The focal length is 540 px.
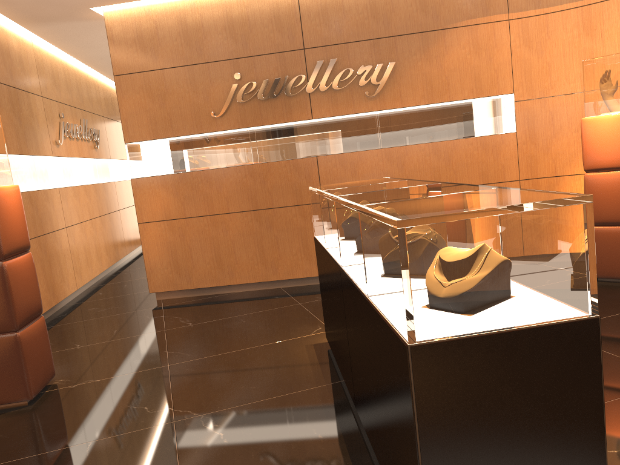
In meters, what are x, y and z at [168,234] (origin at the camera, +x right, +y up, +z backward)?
(-1.63, -0.02, -6.18)

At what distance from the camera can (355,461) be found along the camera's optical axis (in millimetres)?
2529

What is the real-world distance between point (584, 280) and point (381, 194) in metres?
1.10

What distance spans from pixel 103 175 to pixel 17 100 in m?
3.08

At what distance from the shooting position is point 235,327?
490cm

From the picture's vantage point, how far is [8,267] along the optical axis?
140 inches

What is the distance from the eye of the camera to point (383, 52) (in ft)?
18.7

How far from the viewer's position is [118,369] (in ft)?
13.6

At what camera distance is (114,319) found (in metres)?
5.71

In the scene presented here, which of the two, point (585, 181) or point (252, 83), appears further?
point (252, 83)

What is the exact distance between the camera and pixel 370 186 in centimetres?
318

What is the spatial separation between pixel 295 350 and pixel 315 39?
11.1 feet

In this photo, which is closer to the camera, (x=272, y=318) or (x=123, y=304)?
(x=272, y=318)

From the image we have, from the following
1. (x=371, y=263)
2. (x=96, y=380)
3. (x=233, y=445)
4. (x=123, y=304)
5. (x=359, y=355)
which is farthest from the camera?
(x=123, y=304)

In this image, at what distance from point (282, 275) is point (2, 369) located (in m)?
3.11

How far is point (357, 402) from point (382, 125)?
12.0 ft

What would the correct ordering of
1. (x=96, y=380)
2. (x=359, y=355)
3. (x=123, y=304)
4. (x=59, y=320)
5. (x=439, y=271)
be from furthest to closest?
(x=123, y=304)
(x=59, y=320)
(x=96, y=380)
(x=359, y=355)
(x=439, y=271)

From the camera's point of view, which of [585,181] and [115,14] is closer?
[585,181]

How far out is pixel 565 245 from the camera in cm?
160

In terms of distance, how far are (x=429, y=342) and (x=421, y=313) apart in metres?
0.09

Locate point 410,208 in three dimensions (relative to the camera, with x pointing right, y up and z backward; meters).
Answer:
(0.34, 0.08, -1.80)

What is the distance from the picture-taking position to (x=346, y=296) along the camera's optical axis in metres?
2.74

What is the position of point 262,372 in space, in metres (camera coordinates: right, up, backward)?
(-0.33, -0.98, -3.75)
